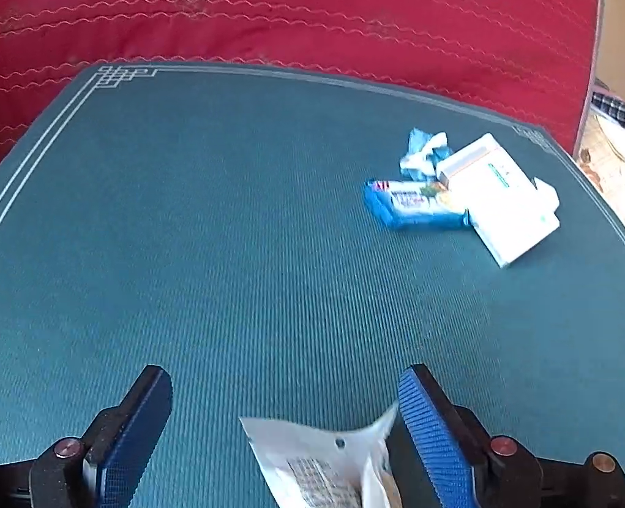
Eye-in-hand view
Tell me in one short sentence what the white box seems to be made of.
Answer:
It seems to be made of thin cardboard.
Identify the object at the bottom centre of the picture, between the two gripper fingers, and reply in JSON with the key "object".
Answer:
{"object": "white packet with printed text"}
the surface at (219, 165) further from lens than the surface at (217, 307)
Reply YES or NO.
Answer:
YES
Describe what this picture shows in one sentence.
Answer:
A gripper with two blue-padded fingers is over a ribbed teal surface with a white packet near its right finger, while a white box and blue wrappers lie farther back in front of a red quilted material.
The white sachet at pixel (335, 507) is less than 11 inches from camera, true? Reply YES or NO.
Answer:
YES
